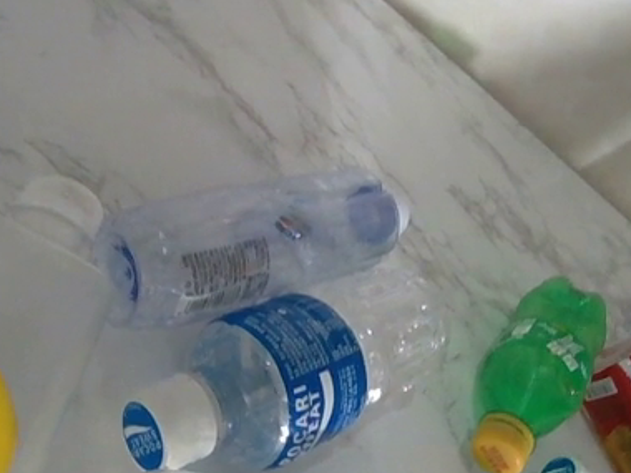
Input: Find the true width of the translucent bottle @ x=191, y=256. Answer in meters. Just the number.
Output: 0.049
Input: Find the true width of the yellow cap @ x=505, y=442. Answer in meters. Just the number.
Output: 0.030
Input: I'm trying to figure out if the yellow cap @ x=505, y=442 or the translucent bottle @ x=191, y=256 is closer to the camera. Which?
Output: translucent bottle
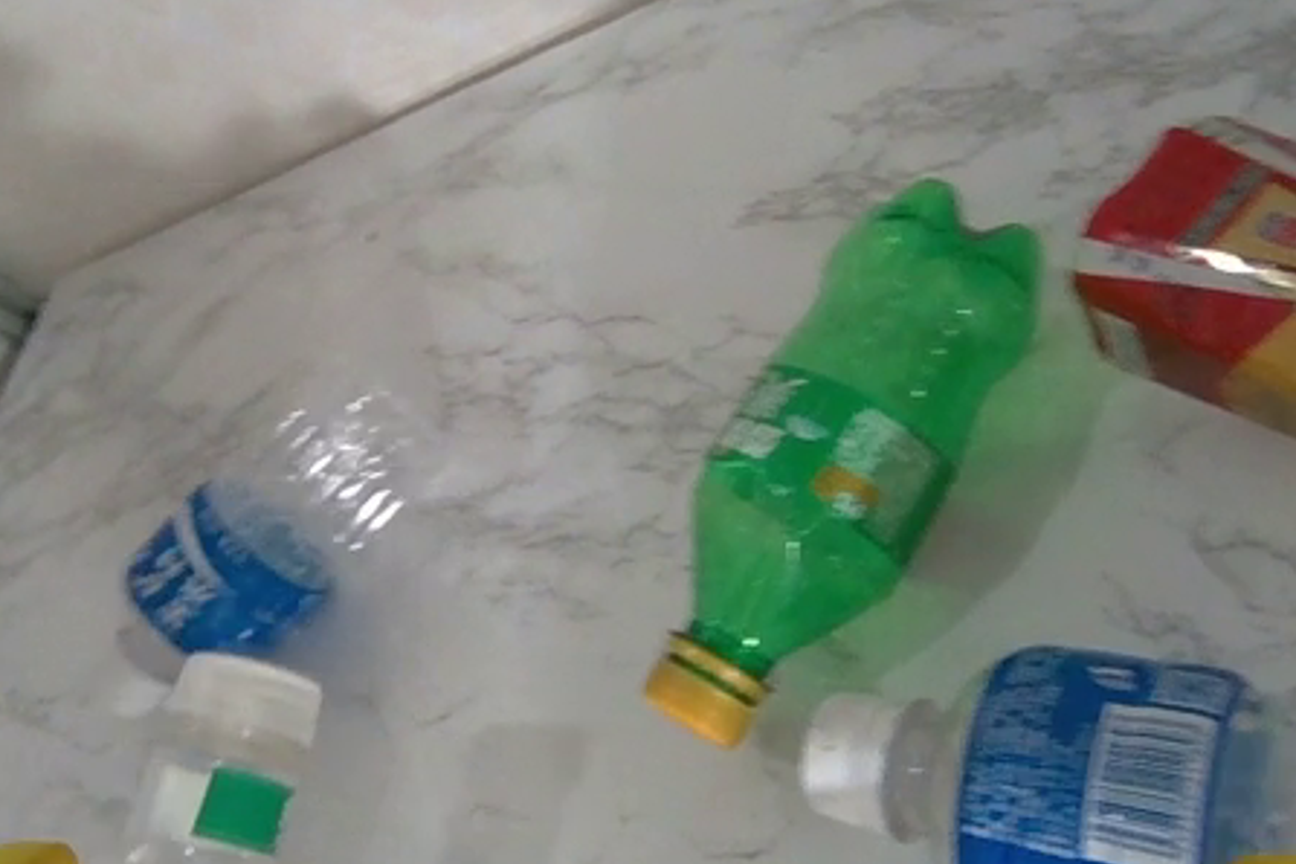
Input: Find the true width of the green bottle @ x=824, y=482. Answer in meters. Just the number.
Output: 0.057
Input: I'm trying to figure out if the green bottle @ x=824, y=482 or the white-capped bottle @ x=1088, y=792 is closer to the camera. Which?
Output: white-capped bottle
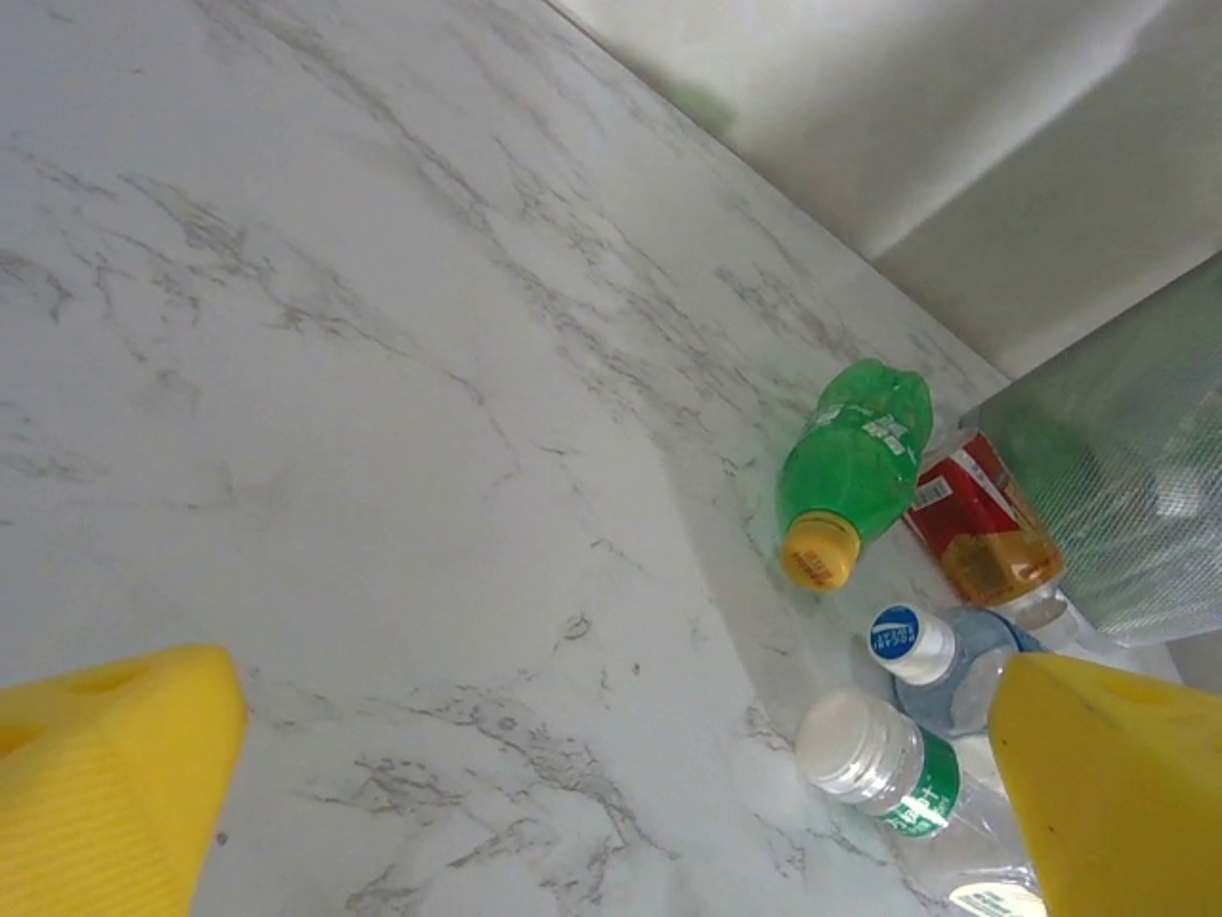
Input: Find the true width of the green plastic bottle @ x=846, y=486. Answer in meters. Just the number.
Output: 0.058
